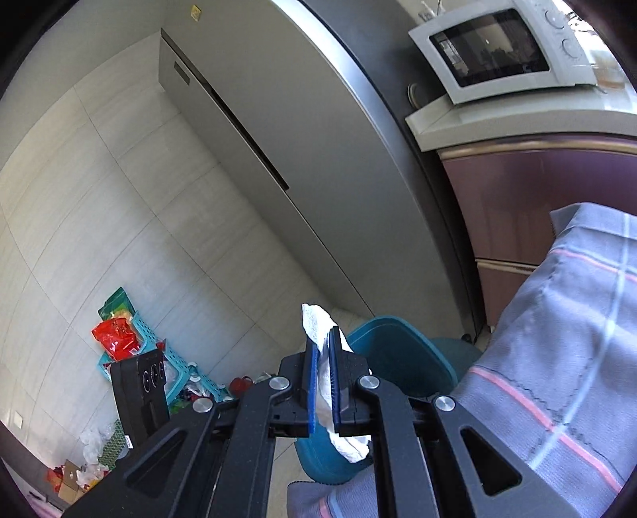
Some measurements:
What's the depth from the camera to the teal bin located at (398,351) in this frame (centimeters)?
About 33.6 cm from the camera.
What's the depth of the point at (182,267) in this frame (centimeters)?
About 107.5 cm from the camera.
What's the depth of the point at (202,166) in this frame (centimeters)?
About 106.5 cm from the camera.
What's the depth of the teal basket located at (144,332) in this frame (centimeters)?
About 82.0 cm from the camera.
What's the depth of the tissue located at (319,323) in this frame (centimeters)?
About 12.0 cm from the camera.
